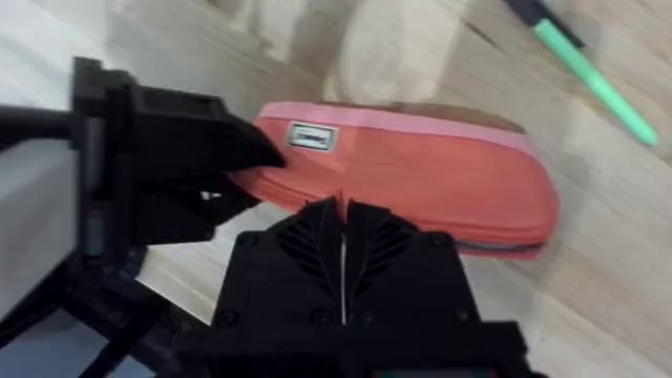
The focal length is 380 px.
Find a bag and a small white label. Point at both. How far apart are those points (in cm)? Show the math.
Bag: at (454, 172), depth ≈ 24.7 cm
Small white label: at (313, 137), depth ≈ 27.9 cm
Offset in the image plane ≈ 9.7 cm
Depth offset = 27.9 − 24.7 = 3.2 cm
Straight-line distance = √(offset in the image plane² + depth offset²) = √(9.7² + 3.2²) = 10.2 cm
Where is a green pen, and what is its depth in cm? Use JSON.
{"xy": [553, 33], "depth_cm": 23.9}
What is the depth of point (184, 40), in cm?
31.6
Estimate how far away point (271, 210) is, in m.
0.376
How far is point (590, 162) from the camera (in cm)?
27.8
